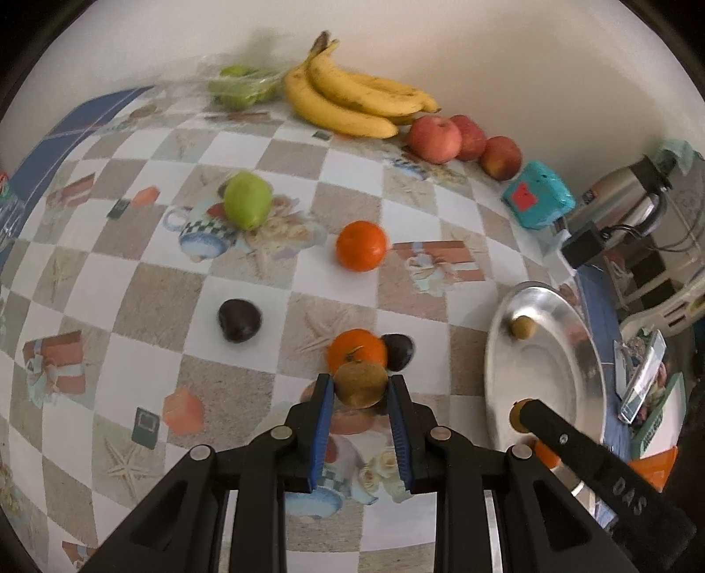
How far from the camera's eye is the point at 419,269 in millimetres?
238

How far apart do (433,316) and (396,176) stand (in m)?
0.171

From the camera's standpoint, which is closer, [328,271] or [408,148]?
[328,271]

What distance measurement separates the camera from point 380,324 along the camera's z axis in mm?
205

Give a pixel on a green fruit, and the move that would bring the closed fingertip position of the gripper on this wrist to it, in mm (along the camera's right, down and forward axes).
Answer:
[247, 201], offset (-81, -116, 47)

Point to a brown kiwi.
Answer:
[360,385]

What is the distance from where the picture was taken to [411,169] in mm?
298

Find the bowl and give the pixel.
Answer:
[551, 309]

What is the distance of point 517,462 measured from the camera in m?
0.061

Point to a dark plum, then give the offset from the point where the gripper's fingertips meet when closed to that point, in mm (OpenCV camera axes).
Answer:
(399, 351), offset (28, -8, 47)

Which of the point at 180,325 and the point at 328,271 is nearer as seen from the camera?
the point at 180,325

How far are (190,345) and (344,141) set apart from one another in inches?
11.04

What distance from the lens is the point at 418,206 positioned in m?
0.272

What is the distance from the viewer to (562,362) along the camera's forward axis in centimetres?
25.7

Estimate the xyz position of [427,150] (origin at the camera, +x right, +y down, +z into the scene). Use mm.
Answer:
(91, -208, 298)

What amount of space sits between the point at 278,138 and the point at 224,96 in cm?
12.2

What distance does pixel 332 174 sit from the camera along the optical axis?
0.253 m

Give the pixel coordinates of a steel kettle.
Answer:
[626,199]

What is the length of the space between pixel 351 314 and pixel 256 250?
90mm

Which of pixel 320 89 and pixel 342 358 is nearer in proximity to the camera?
pixel 342 358

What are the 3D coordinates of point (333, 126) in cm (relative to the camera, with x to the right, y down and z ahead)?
(-3.0, -22.9, 28.0)

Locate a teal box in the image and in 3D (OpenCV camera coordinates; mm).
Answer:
(538, 194), at (255, -163, 294)

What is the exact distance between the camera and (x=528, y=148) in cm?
38.5
